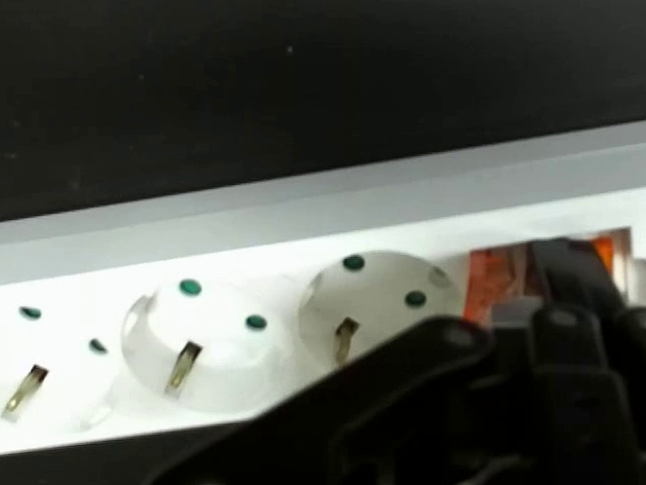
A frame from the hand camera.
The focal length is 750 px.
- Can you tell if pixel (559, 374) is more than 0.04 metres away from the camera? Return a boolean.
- true
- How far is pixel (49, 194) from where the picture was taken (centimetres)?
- It's roughly 21.3 centimetres from the lens.
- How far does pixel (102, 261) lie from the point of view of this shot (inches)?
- Roughly 7.4 inches from the viewpoint.
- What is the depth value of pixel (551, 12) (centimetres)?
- I'd say 17.3 centimetres.
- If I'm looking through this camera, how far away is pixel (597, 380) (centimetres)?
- The camera is 9.9 centimetres from pixel (597, 380).
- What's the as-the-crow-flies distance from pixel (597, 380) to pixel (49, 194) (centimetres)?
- 16.1 centimetres
